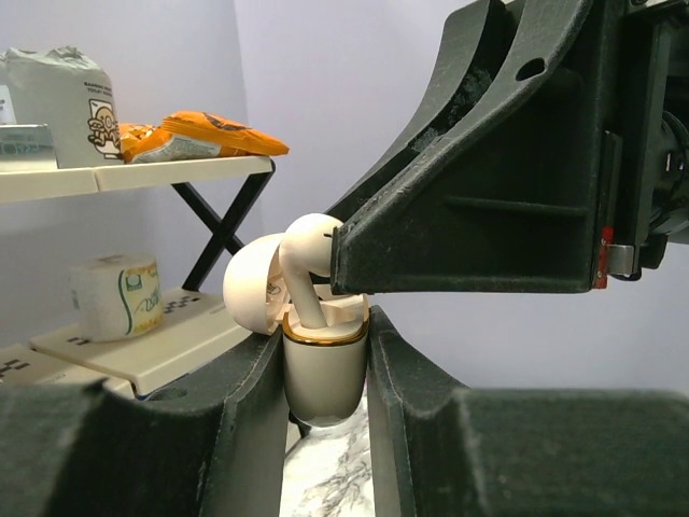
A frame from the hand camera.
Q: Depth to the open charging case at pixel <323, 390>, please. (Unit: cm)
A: Around 10.5 cm.
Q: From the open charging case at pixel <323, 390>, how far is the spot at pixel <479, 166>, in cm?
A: Around 7.2 cm.
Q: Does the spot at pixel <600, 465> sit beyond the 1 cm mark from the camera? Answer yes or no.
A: Yes.
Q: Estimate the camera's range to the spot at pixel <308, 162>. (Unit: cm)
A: Around 85.4 cm.
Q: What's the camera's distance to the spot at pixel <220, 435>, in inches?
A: Around 2.5 in.
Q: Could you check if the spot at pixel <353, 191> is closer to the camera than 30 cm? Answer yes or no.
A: Yes.
